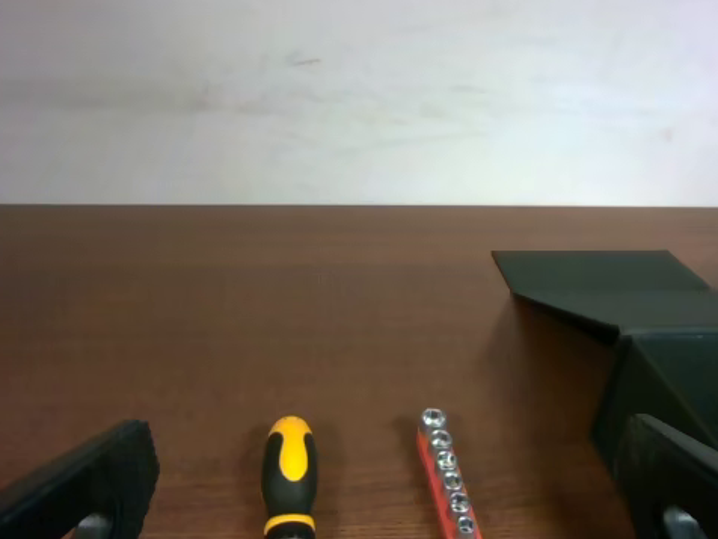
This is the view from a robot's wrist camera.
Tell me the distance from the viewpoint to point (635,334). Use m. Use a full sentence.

Along the camera's viewing axis, point (635,334) is 0.27 meters out.

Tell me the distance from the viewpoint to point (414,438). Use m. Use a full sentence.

Along the camera's viewing axis, point (414,438) is 0.31 meters out.

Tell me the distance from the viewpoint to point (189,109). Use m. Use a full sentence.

Along the camera's viewing axis, point (189,109) is 0.56 meters out.

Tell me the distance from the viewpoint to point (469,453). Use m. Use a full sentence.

Along the camera's viewing axis, point (469,453) is 0.30 meters out.

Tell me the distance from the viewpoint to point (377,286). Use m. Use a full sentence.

Along the camera's viewing axis, point (377,286) is 0.46 meters out.

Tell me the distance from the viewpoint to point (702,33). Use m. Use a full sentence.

Along the camera's viewing axis, point (702,33) is 0.53 meters out.

